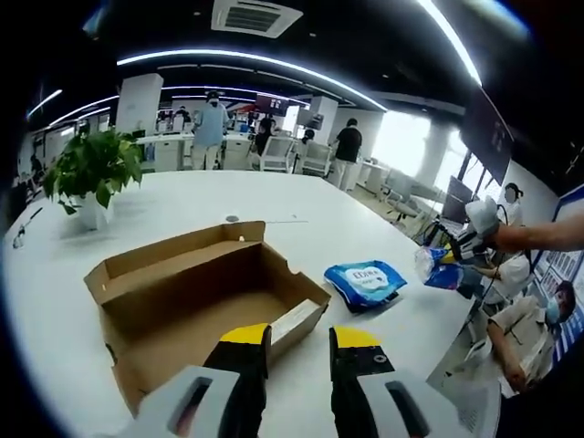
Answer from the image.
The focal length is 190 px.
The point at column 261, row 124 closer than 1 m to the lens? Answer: No
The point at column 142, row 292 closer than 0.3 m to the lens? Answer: Yes
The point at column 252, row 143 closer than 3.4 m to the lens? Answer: Yes
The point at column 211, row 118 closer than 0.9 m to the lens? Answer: No
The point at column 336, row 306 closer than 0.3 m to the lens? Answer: No
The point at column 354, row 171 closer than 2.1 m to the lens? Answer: No
